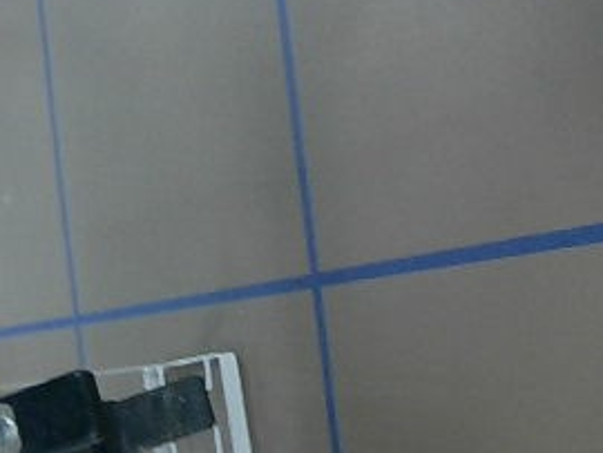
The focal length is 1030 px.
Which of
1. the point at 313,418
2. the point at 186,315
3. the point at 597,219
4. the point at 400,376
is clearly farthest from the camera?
the point at 186,315

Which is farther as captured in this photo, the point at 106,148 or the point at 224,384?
the point at 106,148

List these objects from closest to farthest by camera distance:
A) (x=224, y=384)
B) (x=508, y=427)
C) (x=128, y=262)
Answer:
1. (x=508, y=427)
2. (x=224, y=384)
3. (x=128, y=262)

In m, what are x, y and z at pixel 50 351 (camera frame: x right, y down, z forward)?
(-0.260, 0.131, 1.095)

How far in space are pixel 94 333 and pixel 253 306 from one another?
0.918 ft

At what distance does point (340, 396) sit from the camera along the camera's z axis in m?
0.697

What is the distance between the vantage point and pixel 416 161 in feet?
2.059

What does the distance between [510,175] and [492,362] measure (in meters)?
0.108

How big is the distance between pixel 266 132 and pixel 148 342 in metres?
0.259

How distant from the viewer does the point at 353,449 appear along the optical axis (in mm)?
688

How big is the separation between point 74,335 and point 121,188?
0.185 meters

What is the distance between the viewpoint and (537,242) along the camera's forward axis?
55.2cm

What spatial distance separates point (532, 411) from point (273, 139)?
0.953ft

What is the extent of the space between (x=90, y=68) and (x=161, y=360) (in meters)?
0.282

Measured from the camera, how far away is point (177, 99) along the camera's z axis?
2.804 feet

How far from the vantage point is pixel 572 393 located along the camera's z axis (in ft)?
1.752

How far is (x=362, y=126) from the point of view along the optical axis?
0.666m

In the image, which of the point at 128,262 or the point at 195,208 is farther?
the point at 128,262

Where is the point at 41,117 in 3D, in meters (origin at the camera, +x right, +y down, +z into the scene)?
(-0.260, -0.109, 1.074)

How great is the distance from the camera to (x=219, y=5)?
796mm

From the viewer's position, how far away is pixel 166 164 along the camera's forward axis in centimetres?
87.4

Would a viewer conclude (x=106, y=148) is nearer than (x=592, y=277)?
No

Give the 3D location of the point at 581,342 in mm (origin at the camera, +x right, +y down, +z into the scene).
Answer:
(147, 61, 529)
